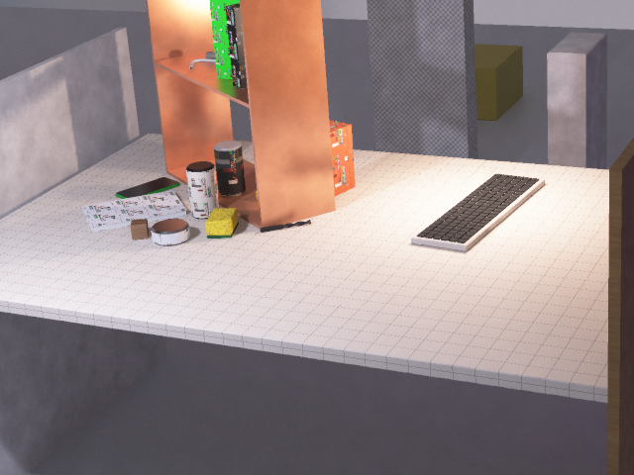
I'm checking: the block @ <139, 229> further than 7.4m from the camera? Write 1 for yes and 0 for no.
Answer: 0
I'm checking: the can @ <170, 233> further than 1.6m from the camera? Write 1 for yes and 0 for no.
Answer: 1
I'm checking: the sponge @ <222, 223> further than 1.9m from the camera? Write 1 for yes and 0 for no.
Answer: 1
